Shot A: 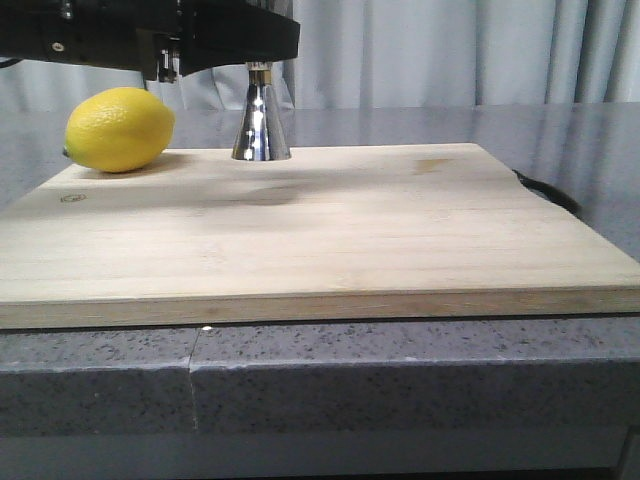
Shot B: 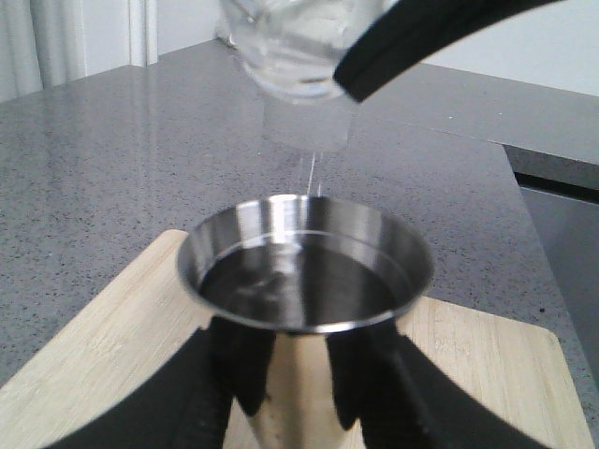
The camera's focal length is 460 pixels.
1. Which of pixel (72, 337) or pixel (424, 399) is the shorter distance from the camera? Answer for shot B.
Pixel (424, 399) is the nearer one.
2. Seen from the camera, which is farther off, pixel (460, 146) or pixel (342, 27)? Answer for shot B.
Pixel (460, 146), I'd say.
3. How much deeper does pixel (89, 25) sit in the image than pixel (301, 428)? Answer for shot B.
Roughly 60.2cm farther from the camera.
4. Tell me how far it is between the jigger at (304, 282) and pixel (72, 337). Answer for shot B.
Roughly 19.1cm in a straight line.
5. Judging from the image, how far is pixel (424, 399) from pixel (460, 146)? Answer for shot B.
Just about 64.5cm.
